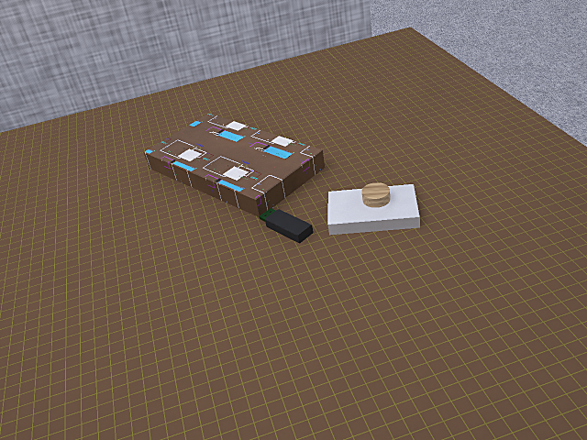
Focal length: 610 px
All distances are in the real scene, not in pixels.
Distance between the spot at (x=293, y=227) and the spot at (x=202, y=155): 14 centimeters
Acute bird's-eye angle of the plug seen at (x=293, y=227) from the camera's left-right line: 44°
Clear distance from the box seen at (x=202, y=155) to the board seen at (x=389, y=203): 4 centimeters
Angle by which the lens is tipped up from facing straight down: 53°
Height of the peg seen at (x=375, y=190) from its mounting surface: 1 centimeter
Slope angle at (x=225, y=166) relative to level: 0°
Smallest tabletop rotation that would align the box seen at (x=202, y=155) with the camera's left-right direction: 41°
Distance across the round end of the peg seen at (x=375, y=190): 2 centimeters
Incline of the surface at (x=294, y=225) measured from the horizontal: 0°
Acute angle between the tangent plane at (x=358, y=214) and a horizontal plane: 0°
